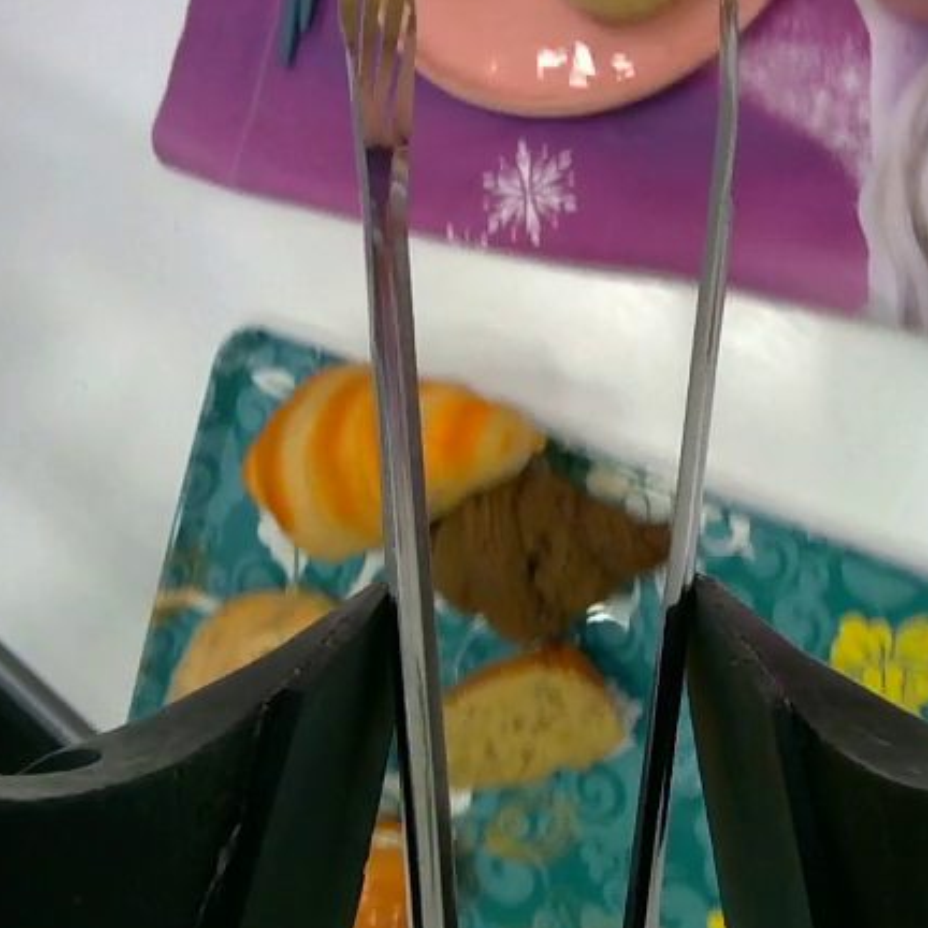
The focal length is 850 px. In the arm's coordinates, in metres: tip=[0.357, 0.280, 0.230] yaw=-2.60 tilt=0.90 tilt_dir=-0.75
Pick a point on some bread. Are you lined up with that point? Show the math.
Bread: at (533, 716)
Where the gripper would land if it went straight down: (730, 523)
Offset right in the picture ~ -0.072 m
Offset up in the picture ~ -0.075 m
Picture right, in the arm's axes = (cos(yaw), sin(yaw)) = (cos(-2.60), sin(-2.60)) = (-0.857, -0.516)
Picture up, in the arm's axes = (-sin(yaw), cos(yaw)) = (0.516, -0.857)
Move = offset right * picture right + offset up * picture up = -0.072 * (-0.857, -0.516) + (-0.075) * (0.516, -0.857) = (0.023, 0.101) m
Target = tip + move = (0.357, 0.280) + (0.023, 0.101) = (0.380, 0.381) m
Length of the move = sqrt(0.023**2 + 0.101**2) = 0.104 m
Lined up (within 0.02 m)? 0.104 >= 0.02, so no
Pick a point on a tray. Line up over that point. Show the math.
Tray: at (901, 630)
Where the gripper would land if it went straight down: (730, 523)
Offset right in the picture ~ 0.064 m
Offset up in the picture ~ -0.040 m
Picture right, in the arm's axes = (cos(yaw), sin(yaw)) = (cos(-2.60), sin(-2.60)) = (-0.857, -0.516)
Picture up, in the arm's axes = (-sin(yaw), cos(yaw)) = (0.516, -0.857)
Move = offset right * picture right + offset up * picture up = 0.064 * (-0.857, -0.516) + (-0.040) * (0.516, -0.857) = (-0.075, 0.001) m
Target = tip + move = (0.357, 0.280) + (-0.075, 0.001) = (0.282, 0.281) m
Length of the move = sqrt((-0.075)**2 + 0.001**2) = 0.075 m
Lined up to begin with (within 0.02 m)? 0.075 >= 0.02, so no
